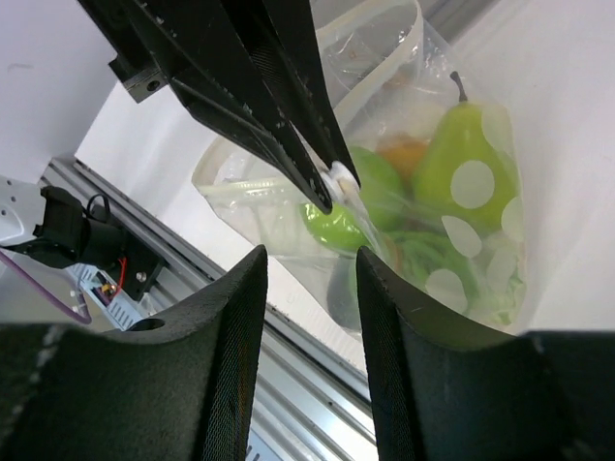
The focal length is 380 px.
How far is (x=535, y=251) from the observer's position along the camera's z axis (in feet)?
1.060

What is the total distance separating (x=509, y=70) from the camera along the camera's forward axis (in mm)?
377

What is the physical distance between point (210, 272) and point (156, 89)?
1.151ft

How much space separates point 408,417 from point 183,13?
0.121 metres

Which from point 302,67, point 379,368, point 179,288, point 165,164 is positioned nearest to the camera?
point 379,368

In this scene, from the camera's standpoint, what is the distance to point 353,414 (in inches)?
14.00

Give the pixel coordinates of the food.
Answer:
(460, 162)

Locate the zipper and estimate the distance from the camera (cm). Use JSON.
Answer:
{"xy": [338, 178], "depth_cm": 14.8}

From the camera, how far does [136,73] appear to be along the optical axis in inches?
6.01

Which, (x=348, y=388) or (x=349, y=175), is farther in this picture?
(x=348, y=388)

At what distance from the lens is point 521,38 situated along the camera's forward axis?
38.1cm

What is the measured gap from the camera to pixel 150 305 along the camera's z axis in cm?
51.9

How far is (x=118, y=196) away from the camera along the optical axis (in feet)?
2.052

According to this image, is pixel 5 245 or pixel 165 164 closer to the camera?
pixel 5 245

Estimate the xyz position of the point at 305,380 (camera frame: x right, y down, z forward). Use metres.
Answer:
(-0.002, 0.154, 0.387)

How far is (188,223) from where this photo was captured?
532mm

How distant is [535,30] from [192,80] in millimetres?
394

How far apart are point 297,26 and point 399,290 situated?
0.092 metres

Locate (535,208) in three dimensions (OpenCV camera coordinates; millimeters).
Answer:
(203, -19, 332)
